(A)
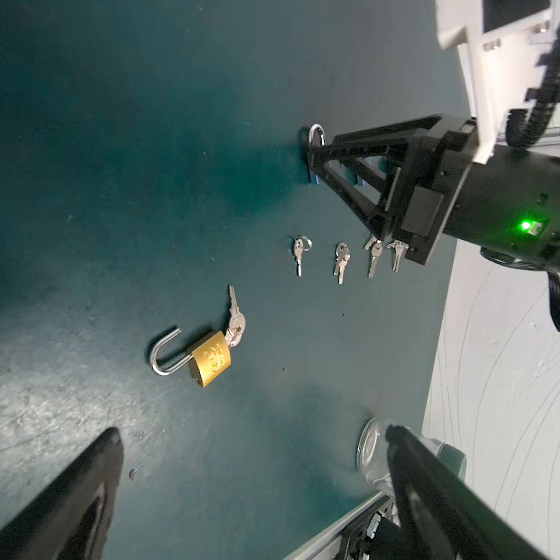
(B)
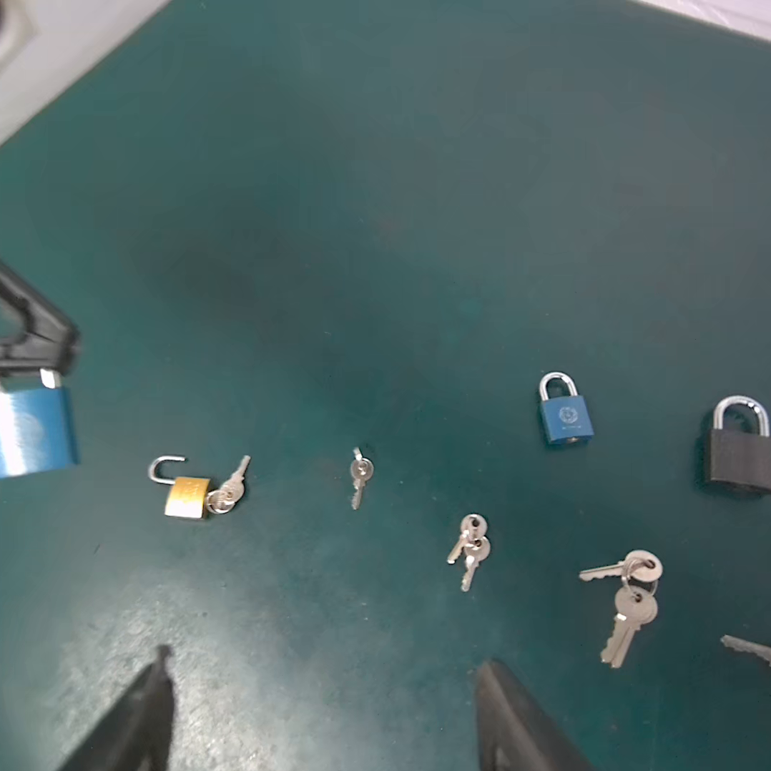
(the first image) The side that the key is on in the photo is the right.
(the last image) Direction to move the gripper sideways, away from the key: left.
